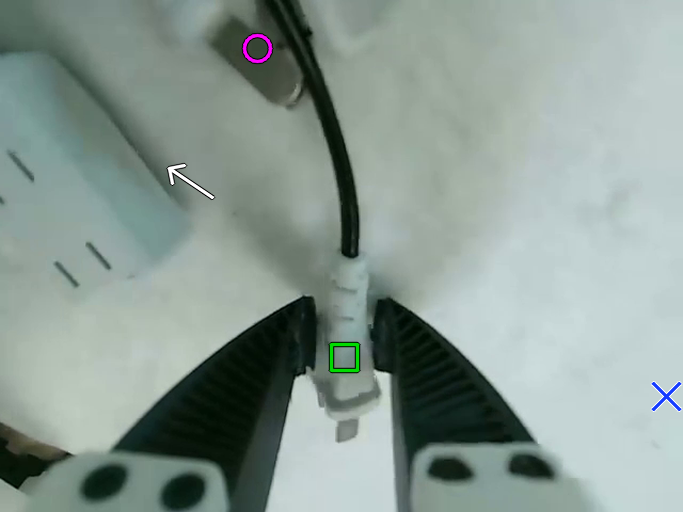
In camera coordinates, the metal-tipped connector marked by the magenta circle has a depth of 9.4 cm.
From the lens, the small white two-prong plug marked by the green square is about 12.4 cm away.
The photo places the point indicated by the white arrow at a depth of 11.4 cm.
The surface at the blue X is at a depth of 12.4 cm.
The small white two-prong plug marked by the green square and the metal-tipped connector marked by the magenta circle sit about 7.5 cm from each other.
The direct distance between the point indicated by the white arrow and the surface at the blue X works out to 13.6 cm.
